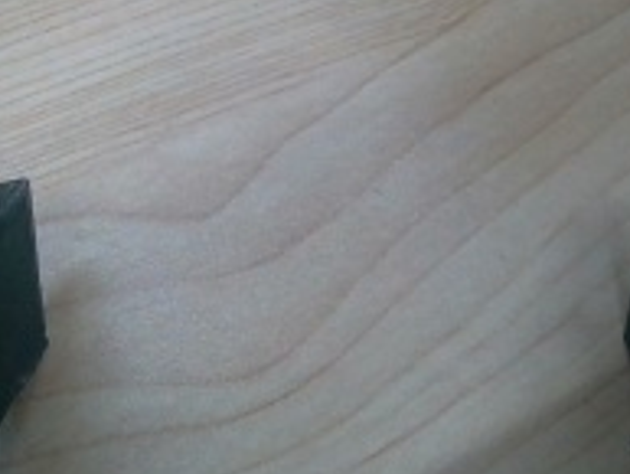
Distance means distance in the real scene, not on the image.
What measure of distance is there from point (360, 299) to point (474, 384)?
0.85 inches

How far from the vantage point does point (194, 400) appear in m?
0.107

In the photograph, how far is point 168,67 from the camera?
4.95 inches

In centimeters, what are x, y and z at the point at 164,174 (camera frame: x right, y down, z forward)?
(-2.6, -1.1, 11.9)

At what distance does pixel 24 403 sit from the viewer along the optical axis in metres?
0.104

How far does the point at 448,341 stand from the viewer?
11.4cm

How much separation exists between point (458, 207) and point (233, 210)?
0.038 metres

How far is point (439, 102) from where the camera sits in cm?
12.8

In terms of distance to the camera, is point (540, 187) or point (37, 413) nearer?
point (37, 413)

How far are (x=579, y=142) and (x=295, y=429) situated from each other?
0.232 feet

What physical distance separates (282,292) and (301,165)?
0.90 inches

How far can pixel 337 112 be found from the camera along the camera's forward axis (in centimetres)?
12.6

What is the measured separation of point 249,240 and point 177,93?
3.0cm

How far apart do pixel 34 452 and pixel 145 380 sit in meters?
0.019

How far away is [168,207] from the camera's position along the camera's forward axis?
0.117 metres

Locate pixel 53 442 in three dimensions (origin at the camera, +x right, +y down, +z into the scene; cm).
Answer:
(-3.8, 3.0, 10.3)

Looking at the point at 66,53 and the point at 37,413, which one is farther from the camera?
the point at 66,53

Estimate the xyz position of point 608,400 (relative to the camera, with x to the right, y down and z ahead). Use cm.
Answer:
(4.5, 2.5, 11.3)

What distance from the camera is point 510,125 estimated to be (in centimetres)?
12.8

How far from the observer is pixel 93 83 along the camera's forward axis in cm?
12.3
